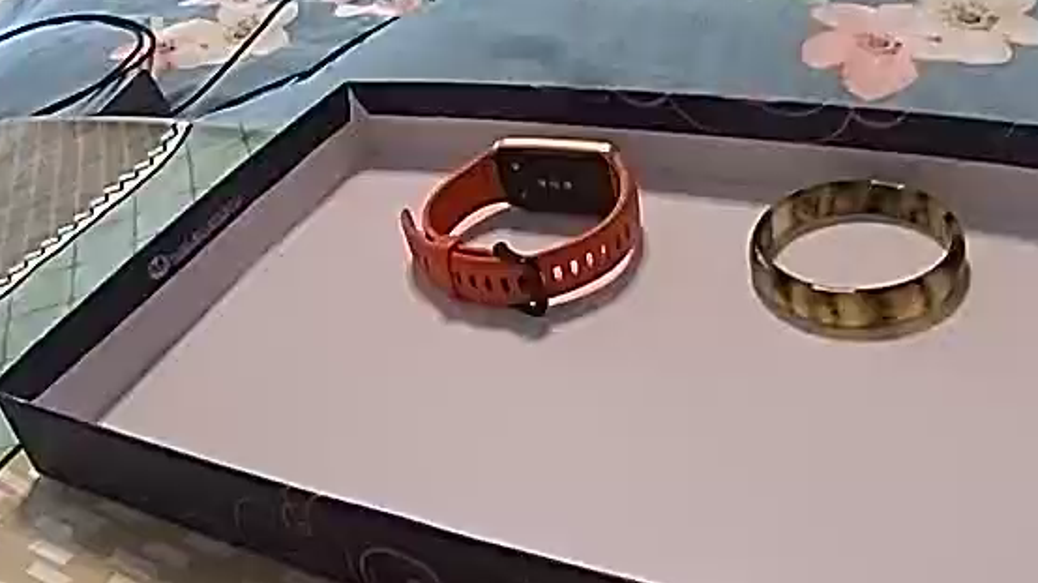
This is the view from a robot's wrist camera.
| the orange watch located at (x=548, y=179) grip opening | 7.0 cm |
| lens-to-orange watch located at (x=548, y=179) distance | 35.8 cm |
